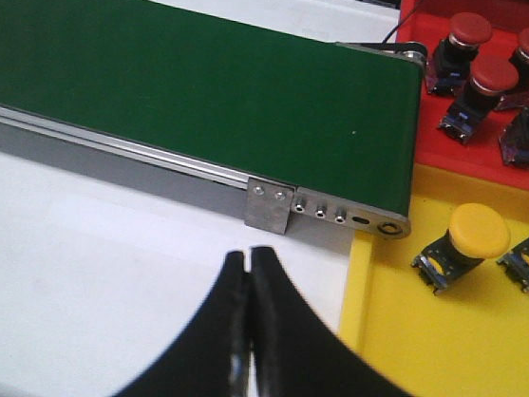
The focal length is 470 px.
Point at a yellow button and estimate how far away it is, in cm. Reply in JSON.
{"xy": [480, 235], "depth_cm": 29.6}
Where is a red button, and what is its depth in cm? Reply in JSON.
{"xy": [471, 28], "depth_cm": 40.9}
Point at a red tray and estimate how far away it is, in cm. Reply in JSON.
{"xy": [509, 12], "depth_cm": 50.8}
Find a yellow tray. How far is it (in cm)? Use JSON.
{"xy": [478, 339], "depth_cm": 33.4}
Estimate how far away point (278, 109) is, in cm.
35.8
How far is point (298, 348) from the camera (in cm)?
7.2
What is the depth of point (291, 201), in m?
0.328
